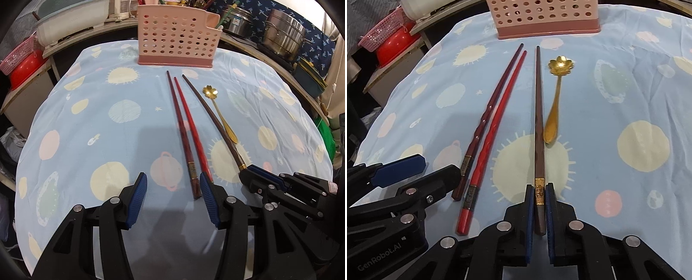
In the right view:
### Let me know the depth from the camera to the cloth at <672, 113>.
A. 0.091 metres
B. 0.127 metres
B

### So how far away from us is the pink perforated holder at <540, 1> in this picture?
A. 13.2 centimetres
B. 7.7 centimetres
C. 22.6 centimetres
C

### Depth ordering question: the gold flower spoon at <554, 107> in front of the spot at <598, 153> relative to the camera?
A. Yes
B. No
B

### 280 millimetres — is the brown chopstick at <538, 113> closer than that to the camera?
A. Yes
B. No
A

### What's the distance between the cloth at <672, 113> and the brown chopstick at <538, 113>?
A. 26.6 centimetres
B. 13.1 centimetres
B

